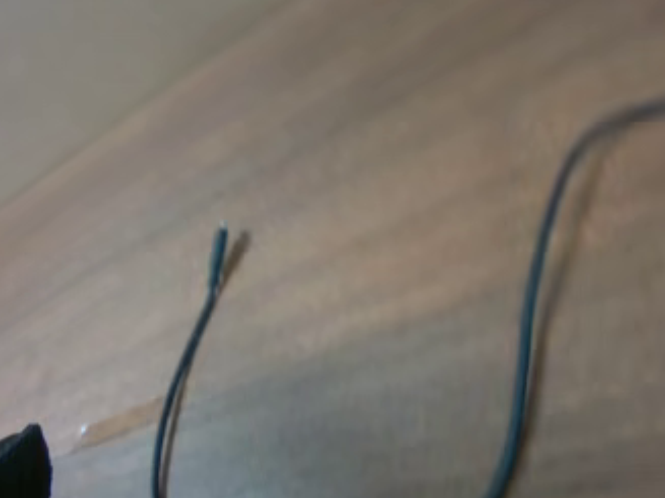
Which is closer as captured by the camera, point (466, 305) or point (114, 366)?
point (466, 305)

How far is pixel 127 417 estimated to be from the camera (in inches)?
14.26

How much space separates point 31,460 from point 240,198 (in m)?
0.337

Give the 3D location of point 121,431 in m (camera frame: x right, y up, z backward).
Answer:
(-0.111, -0.096, -0.357)

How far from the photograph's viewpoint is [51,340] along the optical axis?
0.481 m

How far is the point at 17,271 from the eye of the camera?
61.5cm

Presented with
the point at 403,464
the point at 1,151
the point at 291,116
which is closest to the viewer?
the point at 403,464

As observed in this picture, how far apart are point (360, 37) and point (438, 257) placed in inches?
8.92

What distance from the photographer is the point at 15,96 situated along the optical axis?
0.667 meters

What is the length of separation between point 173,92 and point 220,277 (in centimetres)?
31.3

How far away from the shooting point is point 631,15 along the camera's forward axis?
290 millimetres

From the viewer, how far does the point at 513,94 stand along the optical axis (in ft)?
1.023

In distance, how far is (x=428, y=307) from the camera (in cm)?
26.9

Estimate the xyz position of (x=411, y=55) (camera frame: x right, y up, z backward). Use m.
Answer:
(0.048, 0.117, -0.393)

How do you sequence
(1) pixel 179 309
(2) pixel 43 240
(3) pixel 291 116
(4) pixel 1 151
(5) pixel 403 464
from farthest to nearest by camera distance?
(4) pixel 1 151 > (2) pixel 43 240 > (3) pixel 291 116 > (1) pixel 179 309 > (5) pixel 403 464

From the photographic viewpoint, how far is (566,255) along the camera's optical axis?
0.785ft

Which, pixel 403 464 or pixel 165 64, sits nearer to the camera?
pixel 403 464

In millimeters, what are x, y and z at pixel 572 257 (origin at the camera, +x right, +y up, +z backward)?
(88, -3, -237)

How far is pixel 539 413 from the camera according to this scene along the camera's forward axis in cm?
21.2

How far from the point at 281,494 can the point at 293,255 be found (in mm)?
129

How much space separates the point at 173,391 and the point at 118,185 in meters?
0.283

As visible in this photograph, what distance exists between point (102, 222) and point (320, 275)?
0.293 meters

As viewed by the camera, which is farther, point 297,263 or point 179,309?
point 179,309
